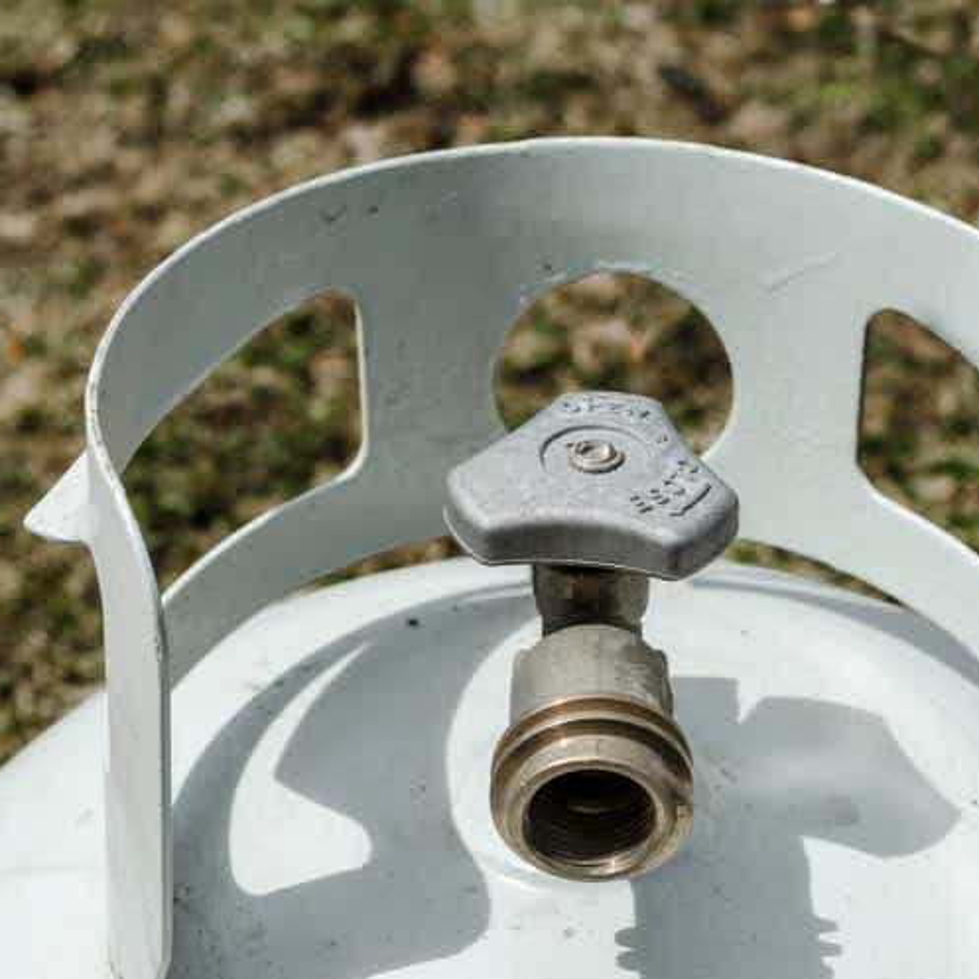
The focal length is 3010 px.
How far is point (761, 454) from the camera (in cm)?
60.3
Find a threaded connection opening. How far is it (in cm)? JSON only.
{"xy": [589, 820], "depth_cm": 50.2}
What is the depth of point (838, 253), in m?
0.56
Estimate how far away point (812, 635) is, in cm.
59.8
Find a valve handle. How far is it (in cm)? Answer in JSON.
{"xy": [593, 491], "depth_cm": 49.8}
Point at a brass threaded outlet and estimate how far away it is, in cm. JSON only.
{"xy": [591, 757], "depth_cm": 47.9}
